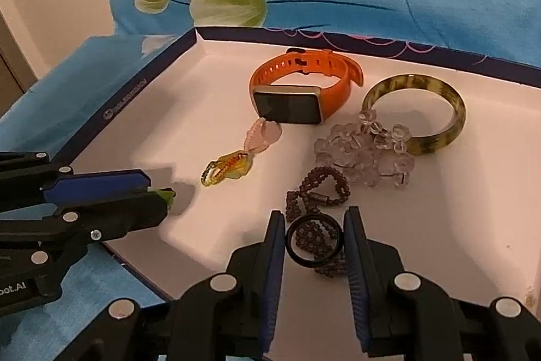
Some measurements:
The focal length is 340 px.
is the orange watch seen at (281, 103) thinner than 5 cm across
Nope.
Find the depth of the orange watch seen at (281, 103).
About 0.194 m from the camera.
